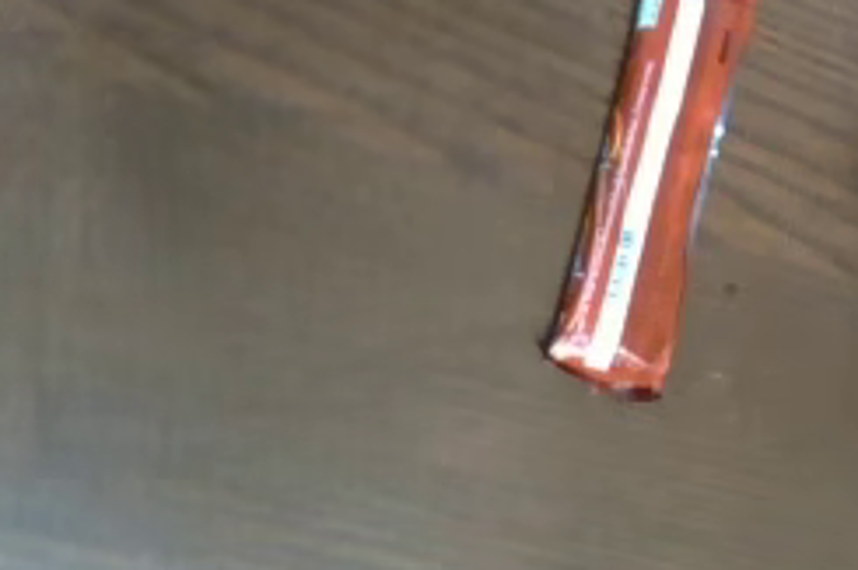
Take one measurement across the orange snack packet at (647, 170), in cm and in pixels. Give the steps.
Real span ≈ 4.4 cm
Opposite edges: (601, 159), (703, 185)
Span in the image = √((703 − 601)² + (185 − 159)²) = 105 px
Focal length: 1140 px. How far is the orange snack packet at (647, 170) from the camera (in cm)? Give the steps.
Depth = focal length × real span ÷ span in the image = 1140 × 4.4 ÷ 105 = 47.8 cm
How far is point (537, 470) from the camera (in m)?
0.438
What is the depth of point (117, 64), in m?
0.388
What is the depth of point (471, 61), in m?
0.428
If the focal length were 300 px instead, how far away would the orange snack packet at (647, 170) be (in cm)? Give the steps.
Depth = focal length × real span ÷ span in the image = 300 × 4.4 ÷ 105 = 12.6 cm
